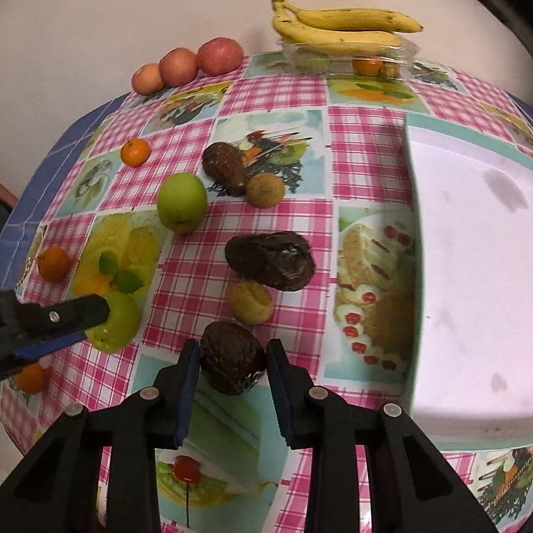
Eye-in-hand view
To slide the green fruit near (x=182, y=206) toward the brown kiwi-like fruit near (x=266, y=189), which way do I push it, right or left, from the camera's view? right
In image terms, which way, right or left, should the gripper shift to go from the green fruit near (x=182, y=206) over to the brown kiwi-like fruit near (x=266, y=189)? right
